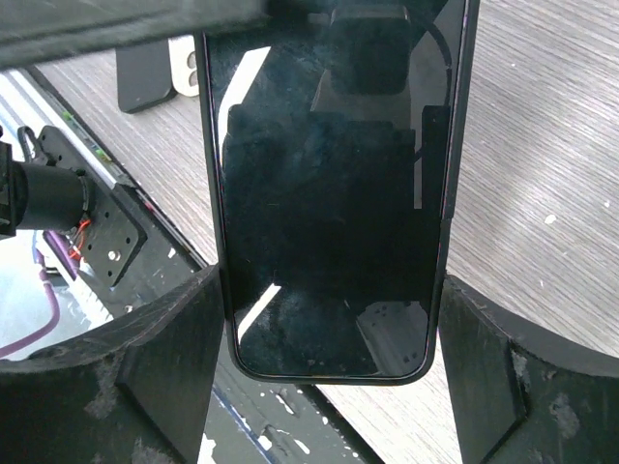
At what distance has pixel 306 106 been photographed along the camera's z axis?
11.8 centimetres

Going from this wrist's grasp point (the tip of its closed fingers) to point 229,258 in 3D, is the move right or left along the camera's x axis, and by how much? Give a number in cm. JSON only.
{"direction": "left", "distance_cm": 3.4}

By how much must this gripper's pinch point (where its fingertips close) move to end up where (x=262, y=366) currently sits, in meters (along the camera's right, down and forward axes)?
(-0.025, 0.032, 0.004)

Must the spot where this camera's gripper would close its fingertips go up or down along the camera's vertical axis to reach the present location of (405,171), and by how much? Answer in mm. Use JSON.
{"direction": "up", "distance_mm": 35}

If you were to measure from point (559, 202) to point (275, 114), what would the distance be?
0.623ft

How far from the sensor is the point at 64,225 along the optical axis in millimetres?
417

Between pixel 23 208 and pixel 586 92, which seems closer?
pixel 586 92

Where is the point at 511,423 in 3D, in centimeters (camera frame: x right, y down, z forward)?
(4.0, 3.9, 8.0)

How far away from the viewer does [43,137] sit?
479mm

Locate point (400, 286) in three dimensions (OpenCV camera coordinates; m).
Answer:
(0.030, 0.018, 0.135)

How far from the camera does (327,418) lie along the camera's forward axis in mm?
302

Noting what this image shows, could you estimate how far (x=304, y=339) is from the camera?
0.147m

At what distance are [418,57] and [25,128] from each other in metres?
0.515

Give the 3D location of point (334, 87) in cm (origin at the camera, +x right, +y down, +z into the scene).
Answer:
(0.7, -4.0, 11.5)

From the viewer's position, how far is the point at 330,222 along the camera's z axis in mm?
129

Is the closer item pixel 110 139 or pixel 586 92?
pixel 586 92

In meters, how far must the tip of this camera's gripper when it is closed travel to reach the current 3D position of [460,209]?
0.144

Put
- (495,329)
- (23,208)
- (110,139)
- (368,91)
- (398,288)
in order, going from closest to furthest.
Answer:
(495,329) < (368,91) < (398,288) < (23,208) < (110,139)

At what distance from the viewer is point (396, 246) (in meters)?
0.130

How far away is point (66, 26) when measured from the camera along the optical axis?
73mm

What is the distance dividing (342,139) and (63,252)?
44.2cm

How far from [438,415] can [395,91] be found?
8.77 inches

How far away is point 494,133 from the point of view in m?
0.249

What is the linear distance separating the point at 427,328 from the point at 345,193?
0.056 m

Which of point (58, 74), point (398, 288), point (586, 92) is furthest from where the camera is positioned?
point (58, 74)

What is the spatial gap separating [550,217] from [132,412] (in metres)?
0.234
